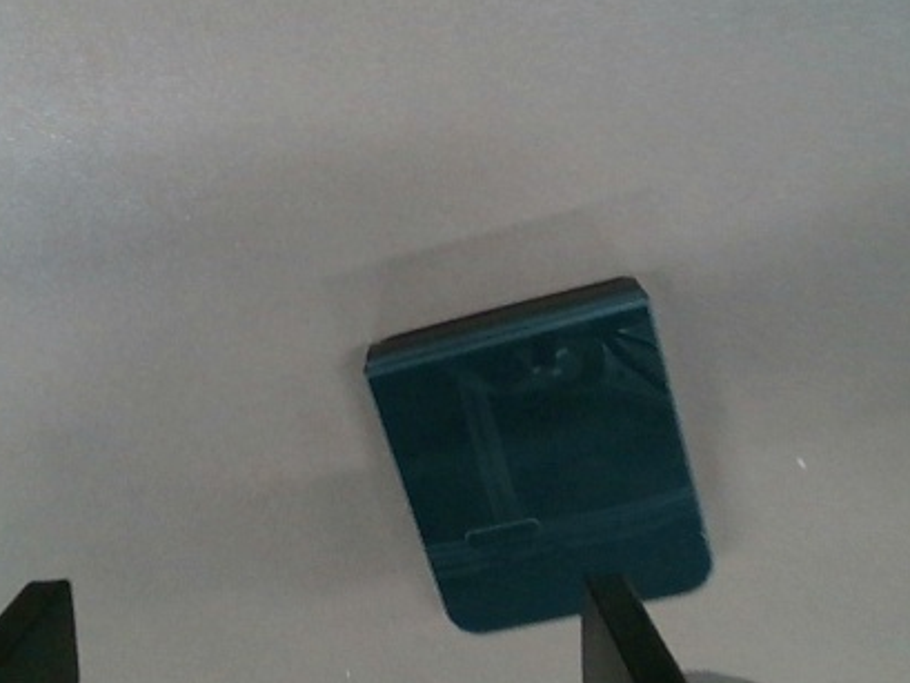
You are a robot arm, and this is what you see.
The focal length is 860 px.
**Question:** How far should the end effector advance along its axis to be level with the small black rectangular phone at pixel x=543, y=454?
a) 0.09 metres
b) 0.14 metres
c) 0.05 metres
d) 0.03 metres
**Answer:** c)

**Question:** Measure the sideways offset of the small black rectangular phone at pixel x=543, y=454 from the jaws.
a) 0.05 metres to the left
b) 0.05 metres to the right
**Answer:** b)

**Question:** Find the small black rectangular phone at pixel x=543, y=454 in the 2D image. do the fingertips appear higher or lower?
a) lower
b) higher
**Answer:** a)

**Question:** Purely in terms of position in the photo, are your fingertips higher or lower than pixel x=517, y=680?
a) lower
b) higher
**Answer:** b)

